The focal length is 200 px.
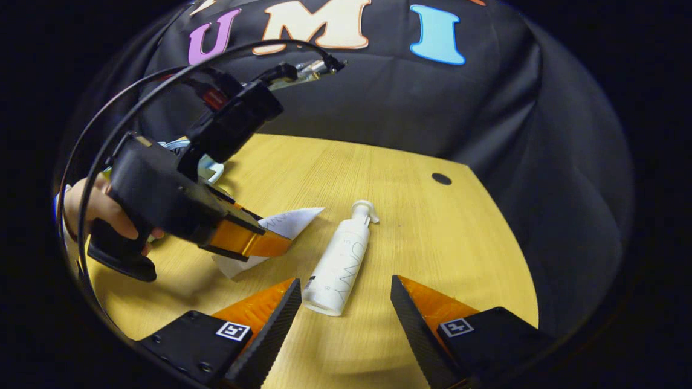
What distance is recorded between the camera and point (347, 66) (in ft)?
1.585

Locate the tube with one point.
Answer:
(287, 220)

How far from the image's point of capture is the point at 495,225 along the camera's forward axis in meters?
0.321

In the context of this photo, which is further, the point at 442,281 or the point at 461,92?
the point at 461,92

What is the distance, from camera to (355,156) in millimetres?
552

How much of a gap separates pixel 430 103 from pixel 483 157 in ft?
1.100

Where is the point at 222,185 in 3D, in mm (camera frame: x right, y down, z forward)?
(-271, -23, 364)

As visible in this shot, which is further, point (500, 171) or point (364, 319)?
point (500, 171)

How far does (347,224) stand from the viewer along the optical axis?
0.250 metres

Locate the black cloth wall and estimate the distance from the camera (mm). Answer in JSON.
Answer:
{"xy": [381, 96], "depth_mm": 545}

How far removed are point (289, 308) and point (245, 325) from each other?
0.040 meters

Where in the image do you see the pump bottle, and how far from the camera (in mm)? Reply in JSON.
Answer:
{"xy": [342, 260], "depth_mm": 198}

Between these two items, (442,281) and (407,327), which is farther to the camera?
(442,281)

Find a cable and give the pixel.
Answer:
(154,89)

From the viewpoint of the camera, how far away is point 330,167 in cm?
48.1

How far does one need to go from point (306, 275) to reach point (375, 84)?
0.612 metres

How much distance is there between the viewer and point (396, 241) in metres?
0.279

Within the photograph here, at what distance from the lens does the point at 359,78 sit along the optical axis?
51.1 centimetres

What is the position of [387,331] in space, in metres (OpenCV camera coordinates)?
(0.045, 0.169, 0.156)

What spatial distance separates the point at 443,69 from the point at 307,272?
73.0 cm

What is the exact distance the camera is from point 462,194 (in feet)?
1.392
